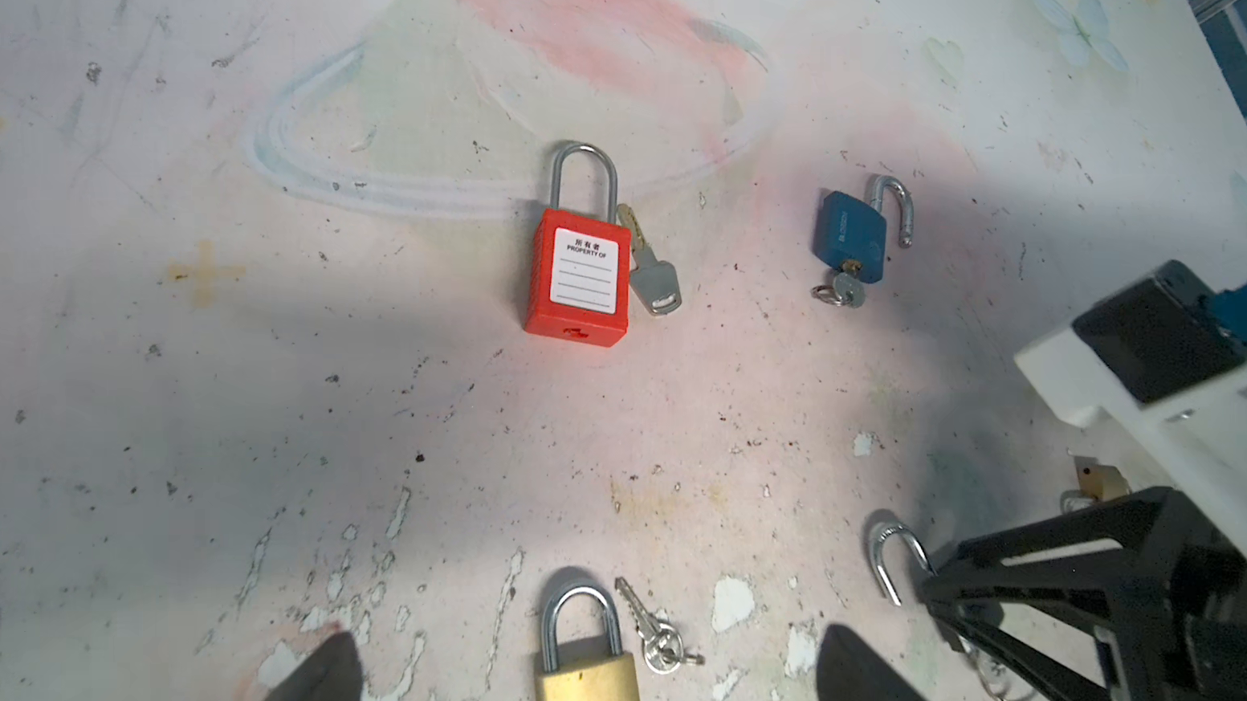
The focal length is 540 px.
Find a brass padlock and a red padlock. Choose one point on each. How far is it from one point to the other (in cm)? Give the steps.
Brass padlock: at (586, 695), depth ≈ 18.5 cm
Red padlock: at (581, 267), depth ≈ 21.8 cm
Gap in the image plane ≈ 14.0 cm
Depth gap = 21.8 - 18.5 = 3.3 cm
Straight-line distance = √(gap in the image plane² + depth gap²) = √(14.0² + 3.3²) = 14.4 cm
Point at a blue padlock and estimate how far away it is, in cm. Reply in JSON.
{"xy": [854, 230], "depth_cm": 28.2}
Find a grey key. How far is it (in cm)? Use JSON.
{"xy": [656, 284], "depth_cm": 25.0}
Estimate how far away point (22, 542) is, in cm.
15.8
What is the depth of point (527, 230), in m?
0.239
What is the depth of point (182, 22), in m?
0.218
